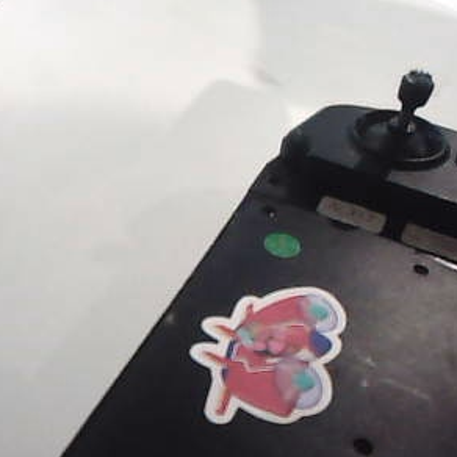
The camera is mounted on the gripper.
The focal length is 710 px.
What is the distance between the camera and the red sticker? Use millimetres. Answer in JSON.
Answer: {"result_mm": 164}
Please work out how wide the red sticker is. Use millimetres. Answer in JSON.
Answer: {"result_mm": 34}
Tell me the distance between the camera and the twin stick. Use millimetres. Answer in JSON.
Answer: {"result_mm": 210}
